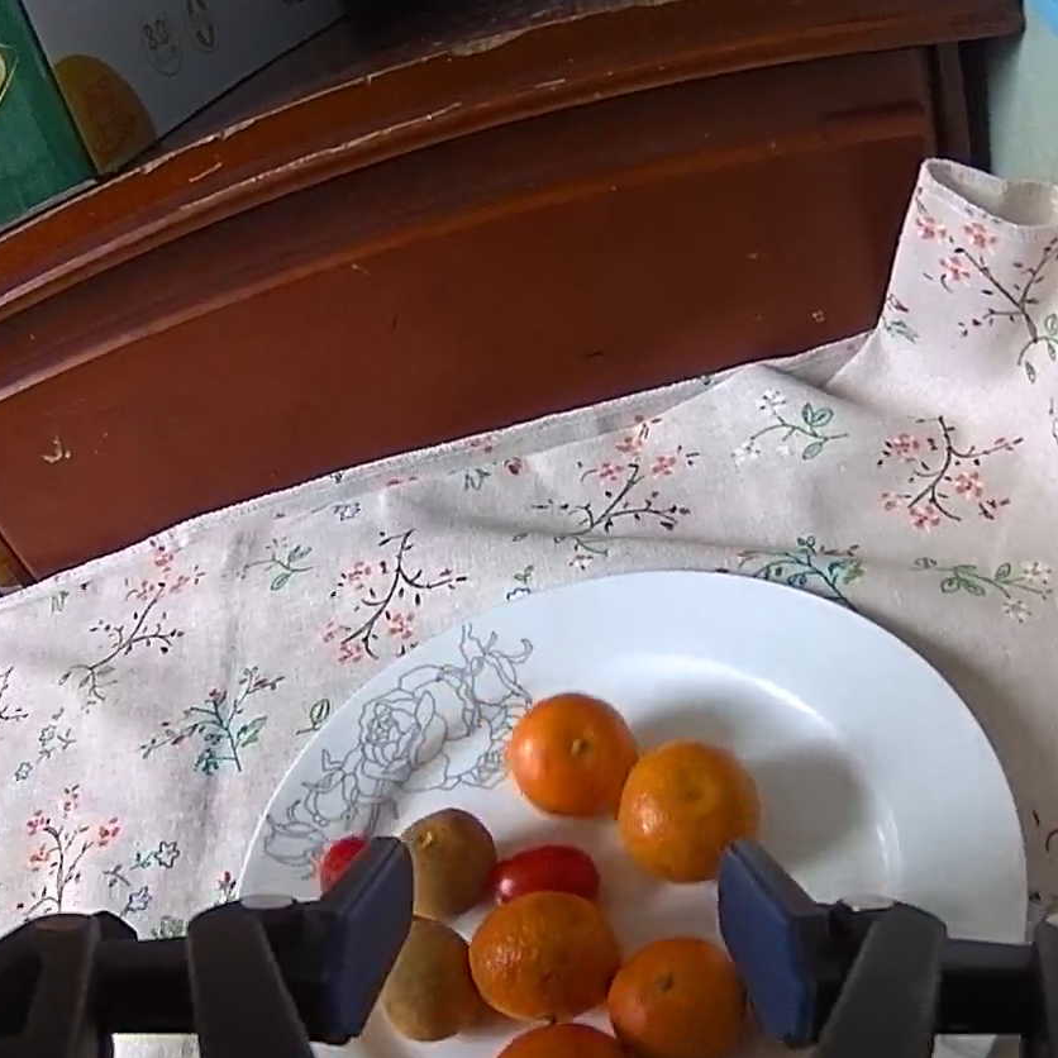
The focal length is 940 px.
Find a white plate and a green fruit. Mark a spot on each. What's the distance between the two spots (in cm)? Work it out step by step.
White plate: at (886, 795), depth ≈ 22.7 cm
Green fruit: at (449, 847), depth ≈ 22.6 cm
Difference across the image ≈ 11.1 cm
Depth difference = 22.7 - 22.6 = 0.1 cm
Straight-line distance = √(difference across the image² + depth difference²) = √(11.1² + 0.1²) = 11.1 cm
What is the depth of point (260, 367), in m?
0.341
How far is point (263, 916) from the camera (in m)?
0.094
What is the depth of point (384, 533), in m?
0.347
